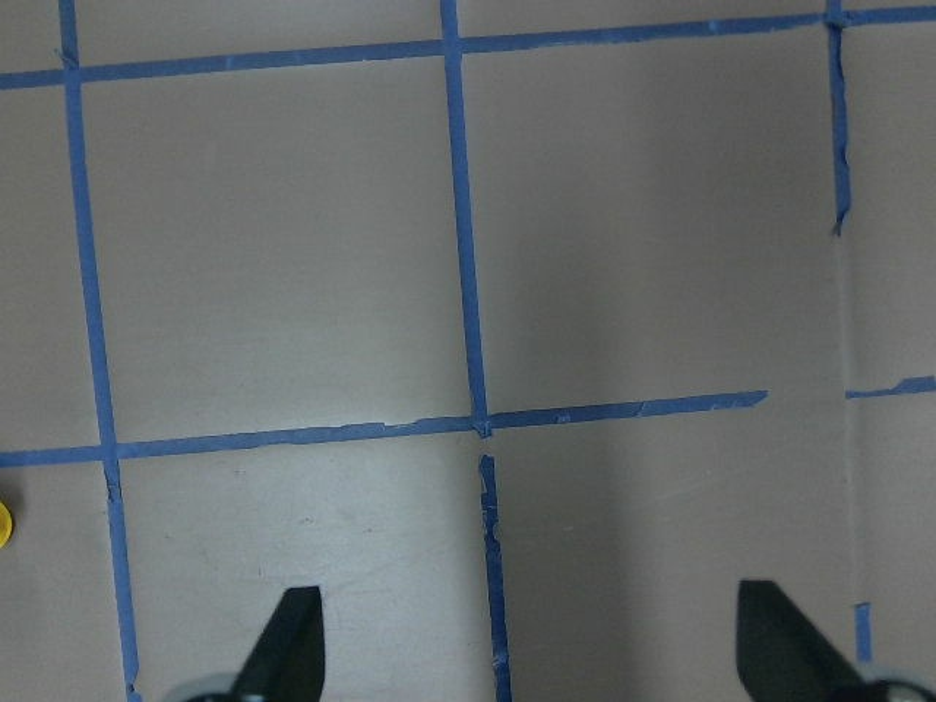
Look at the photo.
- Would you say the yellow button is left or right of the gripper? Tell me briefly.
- My answer: left.
